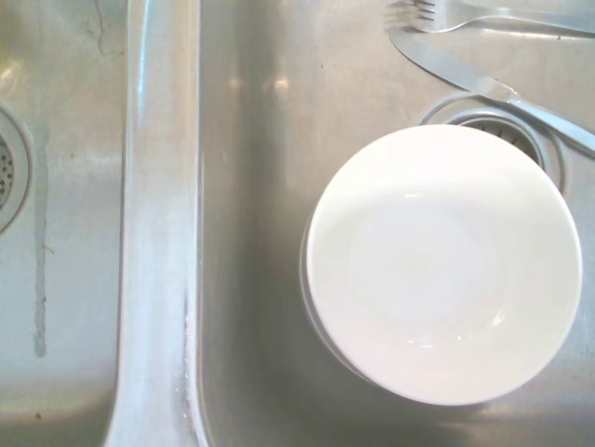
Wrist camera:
Prompt: What's the depth of point column 326, row 217 in this frame?
Response: 293 millimetres

Prompt: If you stretched a string from the fork seen at column 494, row 14 straight to the knife seen at column 483, row 86, how long would it be?
Response: 53 millimetres

Prompt: Estimate depth: point column 60, row 247.
Response: 383 millimetres

Prompt: How far away does the fork seen at column 494, row 14 sit from the point where this was shot?
Response: 405 millimetres

